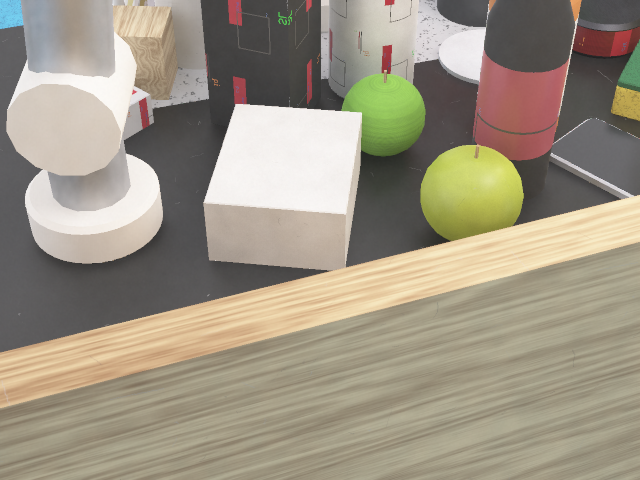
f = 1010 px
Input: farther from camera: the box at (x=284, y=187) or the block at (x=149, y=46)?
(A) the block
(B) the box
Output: A
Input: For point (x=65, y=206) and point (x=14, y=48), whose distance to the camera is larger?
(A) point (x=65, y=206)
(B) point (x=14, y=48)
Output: B
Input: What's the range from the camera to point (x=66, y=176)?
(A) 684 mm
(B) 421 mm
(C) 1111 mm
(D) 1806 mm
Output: A
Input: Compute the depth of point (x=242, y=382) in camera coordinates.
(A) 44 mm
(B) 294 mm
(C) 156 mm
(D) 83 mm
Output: B
